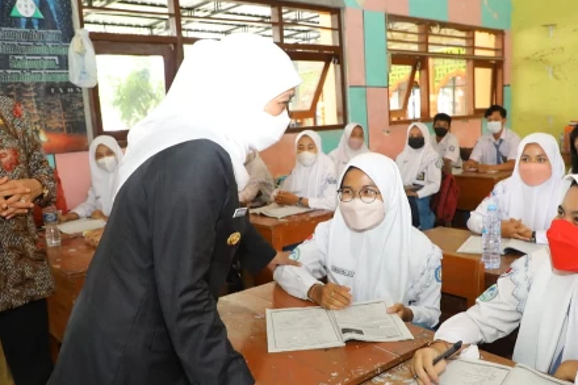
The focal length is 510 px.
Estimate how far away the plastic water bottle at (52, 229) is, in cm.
280.8
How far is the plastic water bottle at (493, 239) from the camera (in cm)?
244.8
